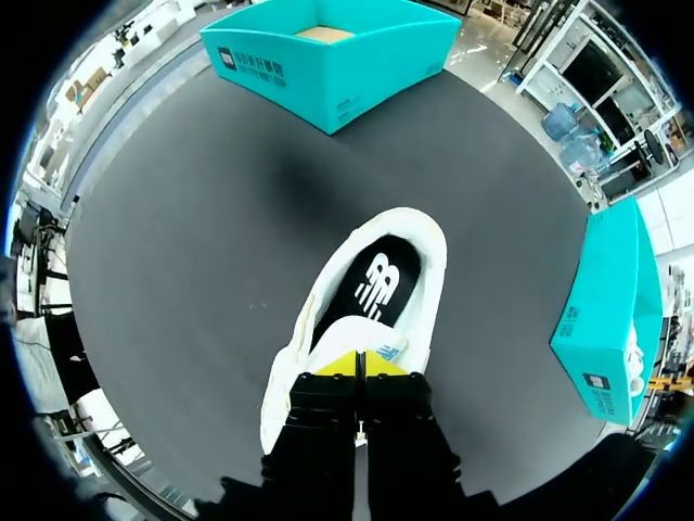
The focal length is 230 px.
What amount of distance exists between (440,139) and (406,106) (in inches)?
3.07

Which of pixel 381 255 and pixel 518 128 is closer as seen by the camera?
pixel 381 255

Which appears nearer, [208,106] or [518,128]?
[208,106]

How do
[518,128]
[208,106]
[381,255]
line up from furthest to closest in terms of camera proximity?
1. [518,128]
2. [208,106]
3. [381,255]

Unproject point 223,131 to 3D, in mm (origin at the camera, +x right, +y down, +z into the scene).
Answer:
(-214, -210, 259)

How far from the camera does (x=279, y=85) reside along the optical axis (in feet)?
0.720

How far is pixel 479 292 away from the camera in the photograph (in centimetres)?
24.6

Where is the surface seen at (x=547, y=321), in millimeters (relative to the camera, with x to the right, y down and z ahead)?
(272, 80, 247)

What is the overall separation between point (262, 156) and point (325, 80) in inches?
5.19

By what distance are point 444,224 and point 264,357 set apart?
25.5 centimetres

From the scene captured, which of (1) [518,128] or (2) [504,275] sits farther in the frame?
(1) [518,128]

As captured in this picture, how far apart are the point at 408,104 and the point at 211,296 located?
384mm

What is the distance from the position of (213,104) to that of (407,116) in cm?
34.8

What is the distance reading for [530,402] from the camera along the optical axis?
0.743 feet

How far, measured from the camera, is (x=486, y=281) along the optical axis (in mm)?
248

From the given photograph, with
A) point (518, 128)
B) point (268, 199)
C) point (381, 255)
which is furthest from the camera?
point (518, 128)

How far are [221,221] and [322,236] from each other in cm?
13.1

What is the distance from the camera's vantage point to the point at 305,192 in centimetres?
25.0

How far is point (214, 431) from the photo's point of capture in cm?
19.2

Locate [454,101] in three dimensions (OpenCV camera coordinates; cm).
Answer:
(16.2, -29.0, 29.6)

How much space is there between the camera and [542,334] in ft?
0.800

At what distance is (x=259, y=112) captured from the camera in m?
0.267

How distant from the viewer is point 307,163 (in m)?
0.256
